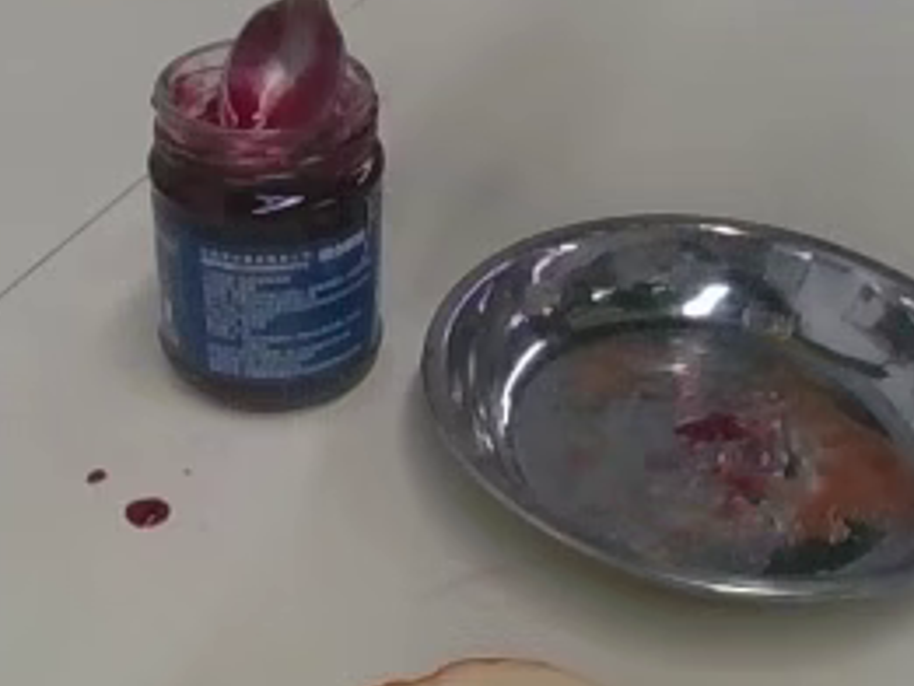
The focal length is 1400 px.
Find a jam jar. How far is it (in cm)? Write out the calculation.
Position in the image: (271, 211)
Endpoints: (154, 224), (378, 228)
Apparent span = sqrt((378 - 154)^2 + (228 - 224)^2) = 224 px
True span ≈ 5.4 cm
Depth = focal length * true span / apparent span = 1400 * 5.4 / 224 = 33.8 cm
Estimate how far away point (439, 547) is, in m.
0.316
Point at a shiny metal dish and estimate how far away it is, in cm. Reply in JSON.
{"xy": [691, 393], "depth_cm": 35.0}
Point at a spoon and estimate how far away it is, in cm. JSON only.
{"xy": [285, 61], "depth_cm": 32.0}
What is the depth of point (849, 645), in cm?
29.0
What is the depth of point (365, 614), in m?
0.299
